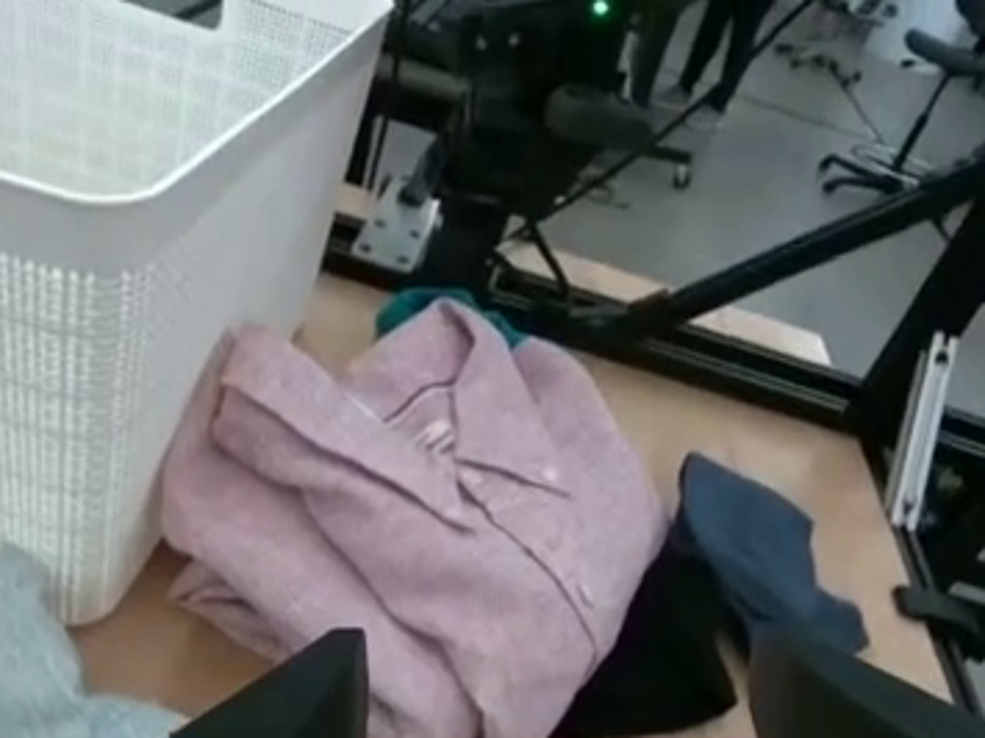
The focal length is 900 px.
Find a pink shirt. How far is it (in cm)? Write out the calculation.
Location: (439, 534)
Edge pixels: (221, 360), (604, 653)
Span in pixels = √((604 - 221)² + (653 - 360)²) = 482 px
Real span ≈ 21.7 cm
Distance from the camera = focal length · real span / span in pixels = 900 · 21.7 / 482 = 40.5 cm
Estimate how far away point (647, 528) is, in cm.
48.8
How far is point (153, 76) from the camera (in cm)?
57.9
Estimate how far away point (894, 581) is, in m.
0.60
